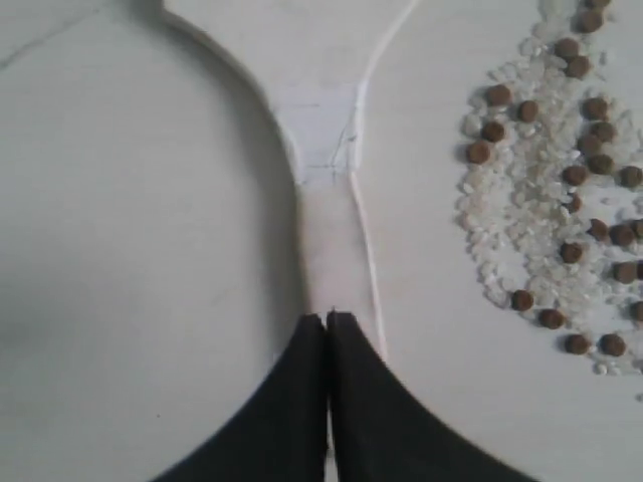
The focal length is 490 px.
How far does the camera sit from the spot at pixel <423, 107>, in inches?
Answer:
6.9 inches
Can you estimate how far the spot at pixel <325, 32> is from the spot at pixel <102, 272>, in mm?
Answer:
114 millimetres
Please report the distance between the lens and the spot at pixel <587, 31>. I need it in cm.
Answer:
17.7 centimetres
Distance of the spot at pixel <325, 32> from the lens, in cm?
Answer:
17.3 centimetres
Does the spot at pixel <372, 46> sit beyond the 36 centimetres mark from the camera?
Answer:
No
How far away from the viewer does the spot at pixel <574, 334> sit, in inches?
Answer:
7.2 inches
